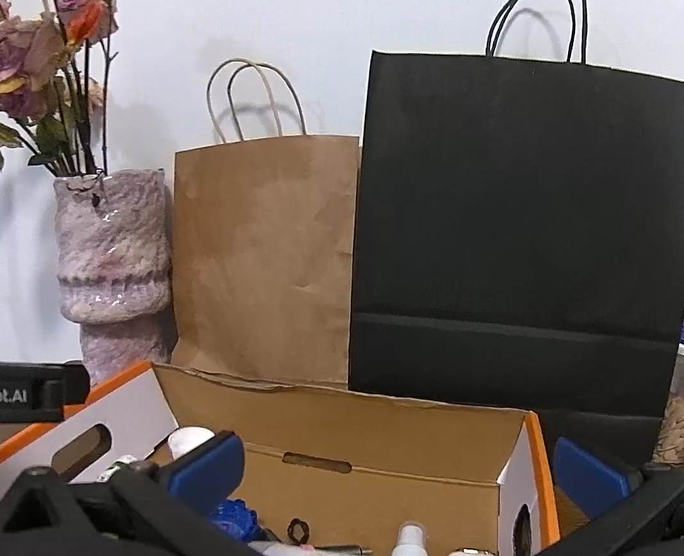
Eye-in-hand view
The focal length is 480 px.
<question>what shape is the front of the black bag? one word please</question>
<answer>rectangular</answer>
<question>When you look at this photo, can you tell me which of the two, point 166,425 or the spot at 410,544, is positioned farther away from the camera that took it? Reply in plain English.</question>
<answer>Checking point 166,425 against the spot at 410,544, the farther from the camera turns out to be point 166,425.</answer>
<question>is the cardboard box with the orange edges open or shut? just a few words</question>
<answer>open at the top</answer>
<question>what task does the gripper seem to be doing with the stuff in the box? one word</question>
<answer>picking</answer>
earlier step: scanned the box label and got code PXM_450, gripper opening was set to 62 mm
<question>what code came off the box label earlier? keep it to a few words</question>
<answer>it was PXM_450</answer>
